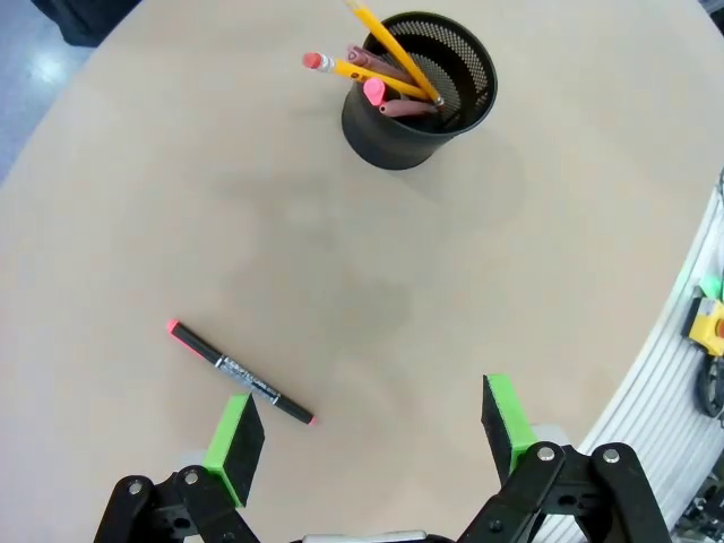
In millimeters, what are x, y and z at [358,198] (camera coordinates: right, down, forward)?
(-4, -62, 309)

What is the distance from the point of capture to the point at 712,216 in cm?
54.2

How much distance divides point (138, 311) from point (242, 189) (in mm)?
126

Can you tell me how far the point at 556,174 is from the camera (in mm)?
335

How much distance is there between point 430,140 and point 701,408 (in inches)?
30.10

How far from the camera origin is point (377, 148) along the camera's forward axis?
26.9 centimetres

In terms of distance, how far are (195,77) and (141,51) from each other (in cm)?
6.0

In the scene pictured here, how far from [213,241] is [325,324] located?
106 mm

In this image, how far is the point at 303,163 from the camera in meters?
0.301

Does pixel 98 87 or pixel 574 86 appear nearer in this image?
pixel 98 87

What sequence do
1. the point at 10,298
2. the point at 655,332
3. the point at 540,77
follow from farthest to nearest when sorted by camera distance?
the point at 655,332, the point at 540,77, the point at 10,298

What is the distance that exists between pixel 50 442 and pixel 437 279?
382 mm

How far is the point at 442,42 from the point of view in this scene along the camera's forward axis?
0.750ft

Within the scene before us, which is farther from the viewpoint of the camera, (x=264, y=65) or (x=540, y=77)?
(x=540, y=77)

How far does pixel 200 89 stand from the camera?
0.933ft

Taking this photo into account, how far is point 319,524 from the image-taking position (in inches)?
12.68

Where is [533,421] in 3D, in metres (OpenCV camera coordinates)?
(0.159, 0.133, 0.348)

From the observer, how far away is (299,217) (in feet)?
0.996

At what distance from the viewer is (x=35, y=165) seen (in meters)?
0.264

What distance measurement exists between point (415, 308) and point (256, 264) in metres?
0.128

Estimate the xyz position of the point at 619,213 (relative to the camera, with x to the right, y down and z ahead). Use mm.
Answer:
(254, -65, 349)

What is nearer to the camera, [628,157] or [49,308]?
[49,308]

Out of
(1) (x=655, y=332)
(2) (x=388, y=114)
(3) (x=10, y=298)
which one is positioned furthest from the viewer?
(1) (x=655, y=332)
